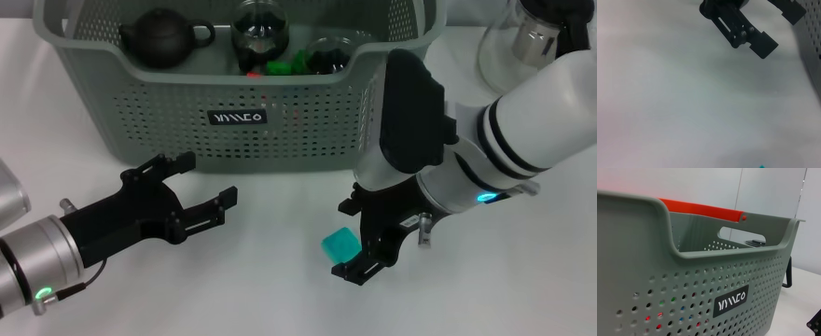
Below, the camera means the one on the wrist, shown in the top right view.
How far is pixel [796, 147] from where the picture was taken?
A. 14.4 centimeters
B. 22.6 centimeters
B. 22.6 centimeters
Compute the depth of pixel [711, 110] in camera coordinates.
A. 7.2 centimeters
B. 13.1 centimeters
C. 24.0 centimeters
C. 24.0 centimeters
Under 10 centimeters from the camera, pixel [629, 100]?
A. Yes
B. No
B. No
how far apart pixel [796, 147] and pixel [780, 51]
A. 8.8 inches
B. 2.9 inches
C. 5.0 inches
C. 5.0 inches
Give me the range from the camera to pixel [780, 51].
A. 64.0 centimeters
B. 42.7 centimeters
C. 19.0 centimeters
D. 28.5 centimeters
D. 28.5 centimeters
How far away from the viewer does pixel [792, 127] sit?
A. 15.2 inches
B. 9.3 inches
B. 9.3 inches
